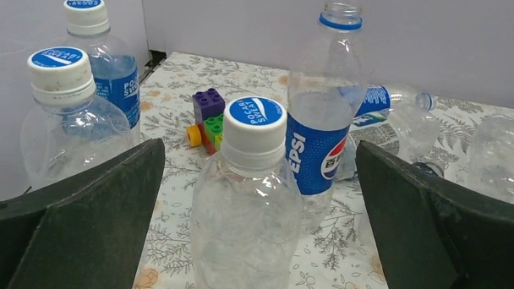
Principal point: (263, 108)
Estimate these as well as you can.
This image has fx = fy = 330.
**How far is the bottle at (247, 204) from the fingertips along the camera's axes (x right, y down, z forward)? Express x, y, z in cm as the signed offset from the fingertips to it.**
[-0.7, 3.0, 1.7]

